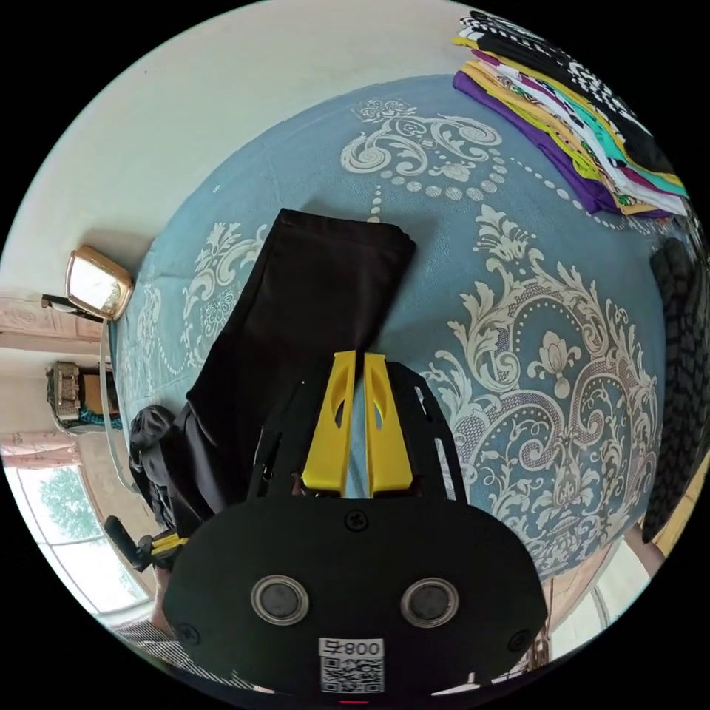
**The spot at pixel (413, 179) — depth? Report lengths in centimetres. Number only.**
16.5

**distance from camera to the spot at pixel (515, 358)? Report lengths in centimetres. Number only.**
13.6

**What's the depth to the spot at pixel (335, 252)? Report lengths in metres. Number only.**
0.188

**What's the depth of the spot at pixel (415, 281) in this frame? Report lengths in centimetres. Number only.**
16.3

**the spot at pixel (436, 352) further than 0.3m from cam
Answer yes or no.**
no

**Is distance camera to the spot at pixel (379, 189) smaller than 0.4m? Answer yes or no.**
yes

